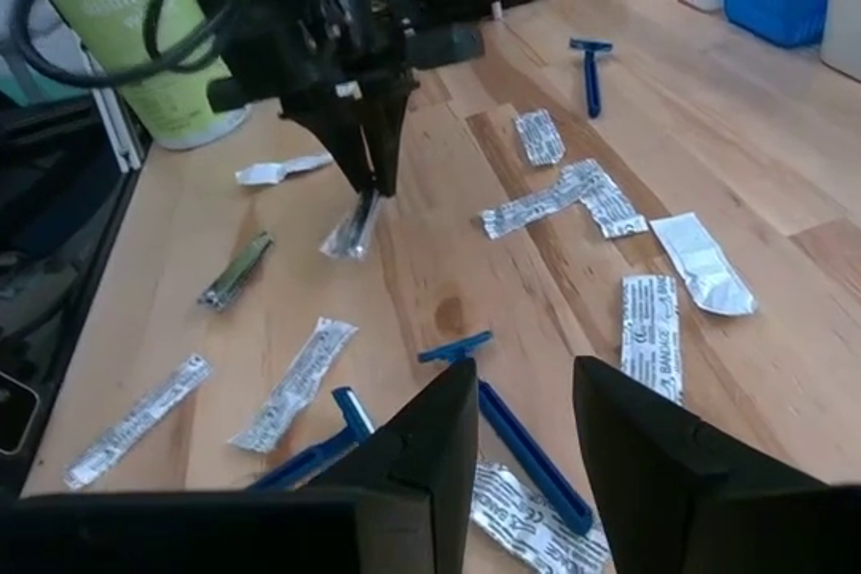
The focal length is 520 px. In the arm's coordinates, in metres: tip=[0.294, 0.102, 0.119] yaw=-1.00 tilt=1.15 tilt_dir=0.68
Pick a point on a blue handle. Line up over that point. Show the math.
Blue handle: at (571, 507)
Spot straight below the gripper: (594, 565)
Error right in the picture: about -0.006 m
Error up in the picture: about 0.020 m
Picture right, in the arm's axes = (cos(yaw), sin(yaw)) = (cos(-1.00), sin(-1.00)) = (0.540, -0.841)
Picture up, in the arm's axes = (-sin(yaw), cos(yaw)) = (0.841, 0.540)
Move = error right * picture right + error up * picture up = -0.006 * (0.540, -0.841) + 0.020 * (0.841, 0.540) = (0.014, 0.016) m
Target = tip + move = (0.294, 0.102) + (0.014, 0.016) = (0.308, 0.118) m
Distance to move = sqrt(0.014^2 + 0.016^2) = 0.021 m
Already lined up (within 0.02 m)? 0.021 >= 0.02, so no
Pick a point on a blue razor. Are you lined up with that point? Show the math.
Blue razor: at (322, 452)
Spot straight below the gripper: (594, 565)
Error right in the picture: about -0.123 m
Error up in the picture: about 0.056 m
Picture right, in the arm's axes = (cos(yaw), sin(yaw)) = (cos(-1.00), sin(-1.00)) = (0.540, -0.841)
Picture up, in the arm's axes = (-sin(yaw), cos(yaw)) = (0.841, 0.540)
Move = error right * picture right + error up * picture up = -0.123 * (0.540, -0.841) + 0.056 * (0.841, 0.540) = (-0.019, 0.134) m
Target = tip + move = (0.294, 0.102) + (-0.019, 0.134) = (0.275, 0.236) m
Distance to move = sqrt((-0.019)^2 + 0.134^2) = 0.135 m
Lined up (within 0.02 m)? 0.135 >= 0.02, so no
